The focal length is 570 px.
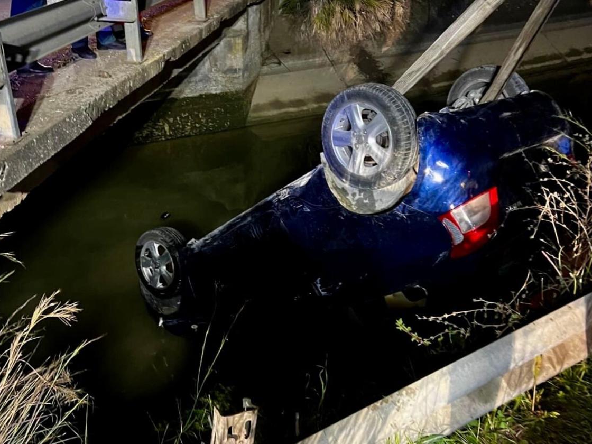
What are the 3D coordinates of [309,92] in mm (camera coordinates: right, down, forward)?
(197, -1894, 8343)

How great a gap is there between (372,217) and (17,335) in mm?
2040

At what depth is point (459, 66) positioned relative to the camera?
9610mm

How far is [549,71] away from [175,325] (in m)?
9.01

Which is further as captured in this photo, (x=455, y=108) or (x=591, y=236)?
(x=455, y=108)

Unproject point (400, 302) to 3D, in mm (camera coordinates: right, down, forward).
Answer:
(681, 522, 3725)

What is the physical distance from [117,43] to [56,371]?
292 centimetres

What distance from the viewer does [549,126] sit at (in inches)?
145

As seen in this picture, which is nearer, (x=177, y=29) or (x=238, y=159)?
(x=177, y=29)

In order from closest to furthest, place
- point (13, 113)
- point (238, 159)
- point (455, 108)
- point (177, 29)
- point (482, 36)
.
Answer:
point (13, 113)
point (455, 108)
point (177, 29)
point (238, 159)
point (482, 36)

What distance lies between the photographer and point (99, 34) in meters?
4.58

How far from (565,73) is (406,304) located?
8.85m

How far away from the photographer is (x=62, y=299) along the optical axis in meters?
5.15

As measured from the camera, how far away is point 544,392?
2.63 m

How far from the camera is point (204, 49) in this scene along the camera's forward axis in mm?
6858

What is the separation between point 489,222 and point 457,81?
1.77m

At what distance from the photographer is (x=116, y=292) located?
5205 mm

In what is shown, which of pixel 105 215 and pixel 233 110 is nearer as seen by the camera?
pixel 105 215

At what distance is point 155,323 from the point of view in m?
4.89

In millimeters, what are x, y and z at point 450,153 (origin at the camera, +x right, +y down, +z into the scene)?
(889, -398, 3292)

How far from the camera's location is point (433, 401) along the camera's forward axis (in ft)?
7.53

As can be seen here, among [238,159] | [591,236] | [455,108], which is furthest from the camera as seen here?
[238,159]

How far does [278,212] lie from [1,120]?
1.77 m
